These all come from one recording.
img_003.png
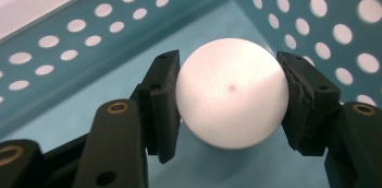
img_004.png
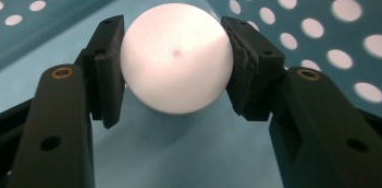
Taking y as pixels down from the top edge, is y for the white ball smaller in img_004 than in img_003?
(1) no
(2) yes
2
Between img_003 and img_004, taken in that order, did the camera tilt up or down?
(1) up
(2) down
2
